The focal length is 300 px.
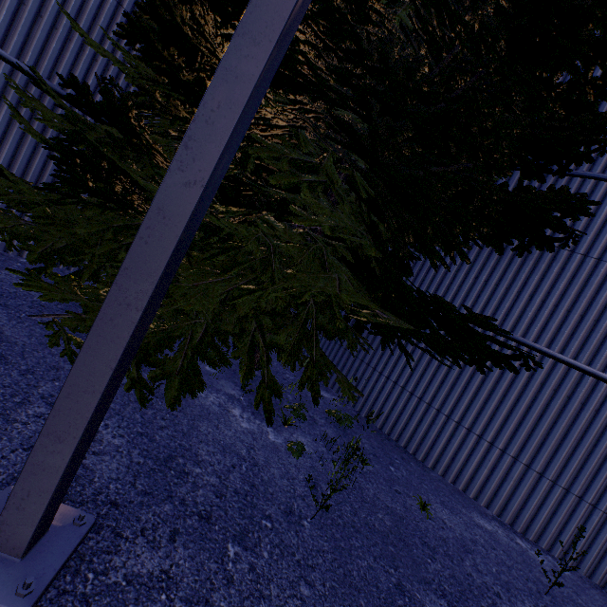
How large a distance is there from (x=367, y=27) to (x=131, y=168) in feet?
11.2

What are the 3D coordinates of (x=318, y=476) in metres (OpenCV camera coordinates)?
(0.17, 2.02, 3.53)

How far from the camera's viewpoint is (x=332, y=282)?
400cm

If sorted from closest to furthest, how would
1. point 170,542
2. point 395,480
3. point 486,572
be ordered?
1. point 170,542
2. point 486,572
3. point 395,480

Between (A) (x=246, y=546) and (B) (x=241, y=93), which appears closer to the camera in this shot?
(B) (x=241, y=93)

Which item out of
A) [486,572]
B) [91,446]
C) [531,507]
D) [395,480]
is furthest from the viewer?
[531,507]

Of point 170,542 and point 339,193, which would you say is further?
point 339,193

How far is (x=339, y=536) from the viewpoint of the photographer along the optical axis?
110 inches

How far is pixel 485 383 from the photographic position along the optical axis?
542 centimetres

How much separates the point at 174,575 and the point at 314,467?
2104 millimetres

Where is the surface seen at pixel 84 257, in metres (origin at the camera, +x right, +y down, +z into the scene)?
(-3.00, -0.63, 4.16)

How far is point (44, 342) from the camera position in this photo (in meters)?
3.34

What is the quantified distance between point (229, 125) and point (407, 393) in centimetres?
593

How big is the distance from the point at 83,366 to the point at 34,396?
70.3 inches

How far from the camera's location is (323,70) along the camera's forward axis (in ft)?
12.4

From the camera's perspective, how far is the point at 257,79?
1330mm

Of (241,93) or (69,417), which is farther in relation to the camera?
(69,417)

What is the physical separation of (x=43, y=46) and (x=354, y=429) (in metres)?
7.89

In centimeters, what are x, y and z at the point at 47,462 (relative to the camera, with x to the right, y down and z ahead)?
(-120, 75, 143)

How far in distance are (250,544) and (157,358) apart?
1.74 meters

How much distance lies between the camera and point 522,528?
4.85 m

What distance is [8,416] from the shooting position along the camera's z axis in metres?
2.26

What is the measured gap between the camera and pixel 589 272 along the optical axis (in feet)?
16.6
